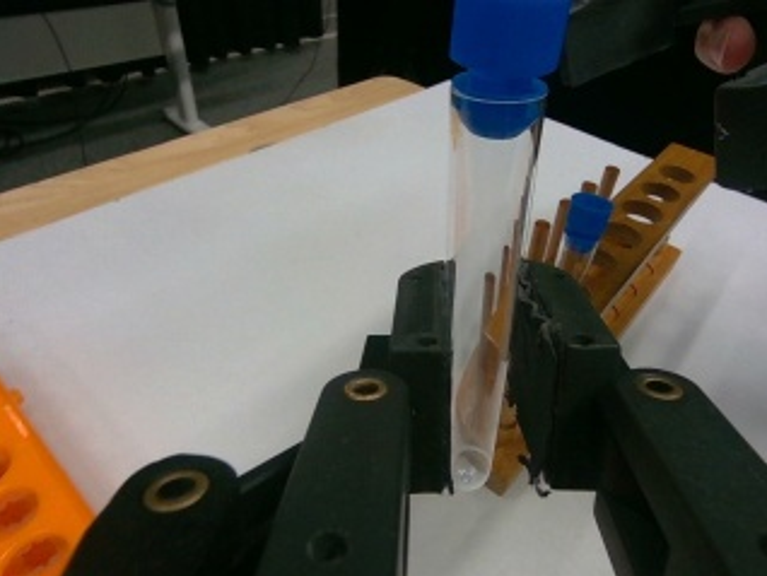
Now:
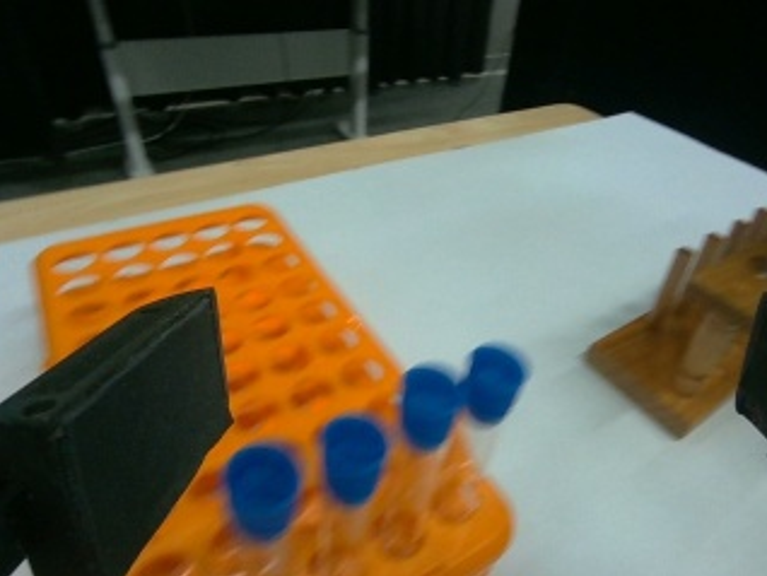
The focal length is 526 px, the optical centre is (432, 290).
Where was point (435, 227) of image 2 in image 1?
[217, 265]
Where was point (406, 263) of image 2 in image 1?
[176, 324]
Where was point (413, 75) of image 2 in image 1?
[245, 46]
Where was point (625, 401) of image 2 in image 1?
hidden
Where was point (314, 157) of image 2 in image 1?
[70, 187]
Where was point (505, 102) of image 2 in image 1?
[340, 72]
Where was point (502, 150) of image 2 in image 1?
[305, 147]
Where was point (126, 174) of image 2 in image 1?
out of view
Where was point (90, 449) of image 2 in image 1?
on the gripper
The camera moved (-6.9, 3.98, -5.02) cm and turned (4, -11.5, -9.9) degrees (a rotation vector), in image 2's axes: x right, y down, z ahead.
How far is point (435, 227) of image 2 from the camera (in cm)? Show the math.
Match in image 1: (217, 265)
Lens distortion: small
With the camera's turn undone = (217, 265) rotated by (-4, 11.5, 9.9) degrees = (336, 276)
Disparity in x = 336 - 435 = -99 px
Pixels from centre = 336 - 432 = -96 px
Depth = (focal length · move right - pixels from centre · move ahead) / disparity = (526 · (-6.9) - (-96) · (-5.02)) / (-99) = (-3629.4 - 481.92) / (-99) = -4111.32 / (-99) = 41.5 cm
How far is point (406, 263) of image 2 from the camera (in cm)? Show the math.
Match in image 1: (176, 324)
Lens distortion: small
With the camera's turn undone = (176, 324) rotated by (-4, 11.5, 9.9) degrees = (290, 324)
Disparity in x = 290 - 406 = -116 px
Pixels from centre = 290 - 432 = -142 px
Depth = (focal length · move right - pixels from centre · move ahead) / disparity = (526 · (-6.9) - (-142) · (-5.02)) / (-116) = (-3629.4 - 712.84) / (-116) = -4342.24 / (-116) = 37.4 cm
